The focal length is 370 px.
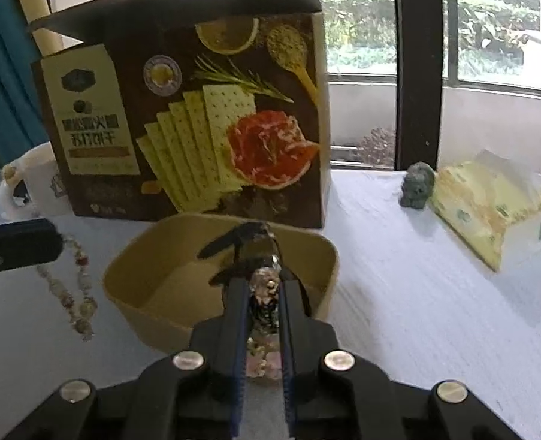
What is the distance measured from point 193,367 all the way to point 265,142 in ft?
0.912

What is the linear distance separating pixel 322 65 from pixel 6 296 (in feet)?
1.313

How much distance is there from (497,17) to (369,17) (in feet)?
2.481

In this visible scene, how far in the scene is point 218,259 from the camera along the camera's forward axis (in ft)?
1.086

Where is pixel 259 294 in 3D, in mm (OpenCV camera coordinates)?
(-4, 25, 121)

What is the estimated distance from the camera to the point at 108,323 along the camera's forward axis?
0.943 ft

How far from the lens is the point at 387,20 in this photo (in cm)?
176.3

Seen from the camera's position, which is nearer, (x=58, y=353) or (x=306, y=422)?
(x=306, y=422)

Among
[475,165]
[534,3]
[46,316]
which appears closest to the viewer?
[46,316]

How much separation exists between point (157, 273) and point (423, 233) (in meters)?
0.259

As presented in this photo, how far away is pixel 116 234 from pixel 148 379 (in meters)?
0.365

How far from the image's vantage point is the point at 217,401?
7.3 cm

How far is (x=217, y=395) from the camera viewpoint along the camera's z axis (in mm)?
75

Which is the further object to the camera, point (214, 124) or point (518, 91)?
point (518, 91)

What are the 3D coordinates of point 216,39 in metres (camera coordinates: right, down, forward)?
(-0.046, -0.154, 0.286)

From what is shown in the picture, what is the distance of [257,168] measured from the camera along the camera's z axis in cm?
35.3

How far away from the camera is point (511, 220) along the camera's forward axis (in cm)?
26.4

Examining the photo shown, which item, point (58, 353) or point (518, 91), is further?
point (518, 91)

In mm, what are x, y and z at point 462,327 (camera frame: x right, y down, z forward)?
(146, 84, 246)

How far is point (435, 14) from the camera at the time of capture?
425 mm

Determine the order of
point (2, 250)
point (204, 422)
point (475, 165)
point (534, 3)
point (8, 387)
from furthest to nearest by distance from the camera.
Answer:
1. point (534, 3)
2. point (475, 165)
3. point (8, 387)
4. point (2, 250)
5. point (204, 422)

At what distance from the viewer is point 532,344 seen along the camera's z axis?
8.36 inches

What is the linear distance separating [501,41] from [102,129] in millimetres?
2127
